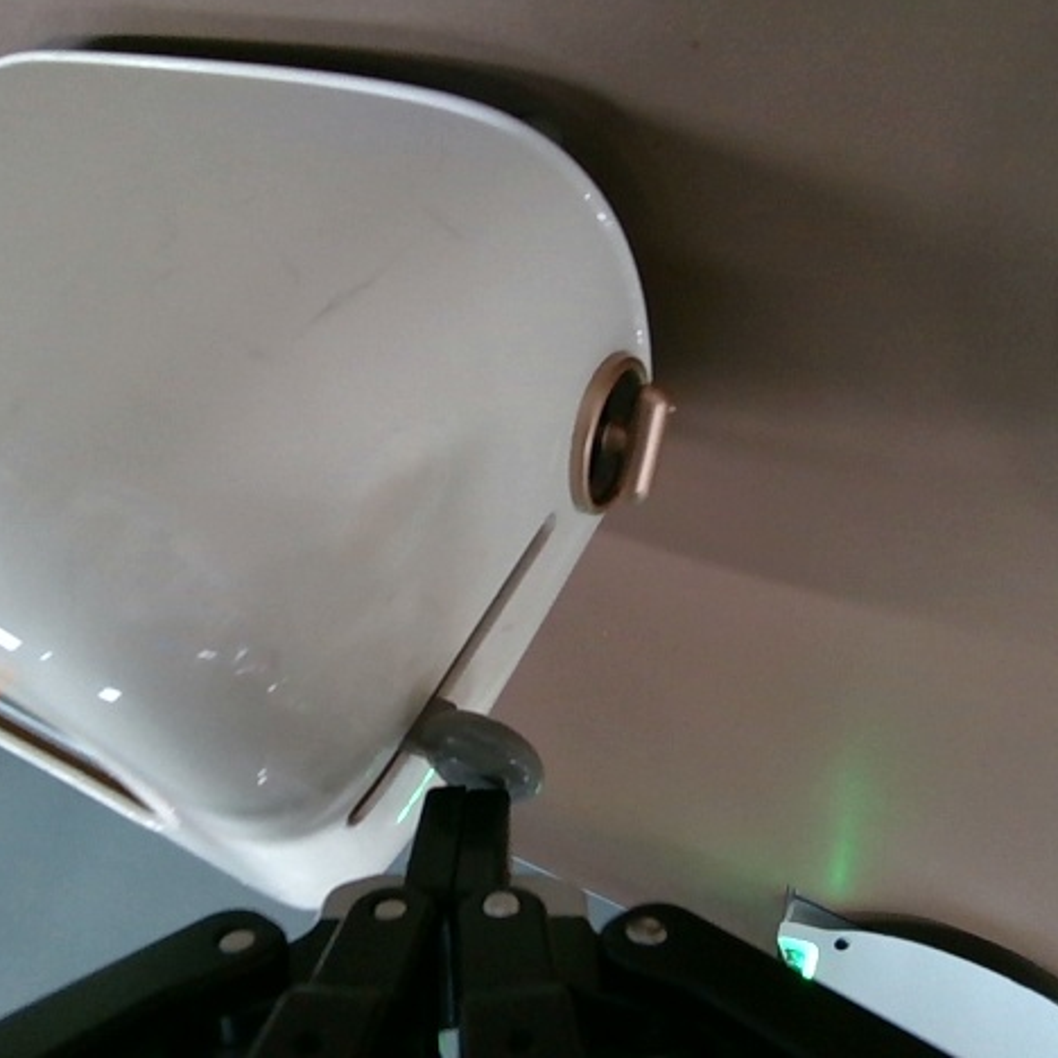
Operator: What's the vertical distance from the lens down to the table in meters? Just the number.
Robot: 0.180
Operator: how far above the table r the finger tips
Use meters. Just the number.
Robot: 0.140
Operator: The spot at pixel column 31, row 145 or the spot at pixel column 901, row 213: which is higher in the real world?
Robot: spot at pixel column 31, row 145
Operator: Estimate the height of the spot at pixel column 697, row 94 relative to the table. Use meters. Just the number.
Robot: 0.000
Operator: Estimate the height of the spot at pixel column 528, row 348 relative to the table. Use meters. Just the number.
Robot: 0.060
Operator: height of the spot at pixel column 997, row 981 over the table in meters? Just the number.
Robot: 0.016
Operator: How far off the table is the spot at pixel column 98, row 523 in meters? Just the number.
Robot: 0.140
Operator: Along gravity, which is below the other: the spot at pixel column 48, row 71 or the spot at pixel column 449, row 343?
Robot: spot at pixel column 48, row 71
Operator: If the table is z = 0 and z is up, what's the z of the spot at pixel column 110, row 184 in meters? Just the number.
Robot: 0.070
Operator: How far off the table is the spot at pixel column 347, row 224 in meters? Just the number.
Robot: 0.064
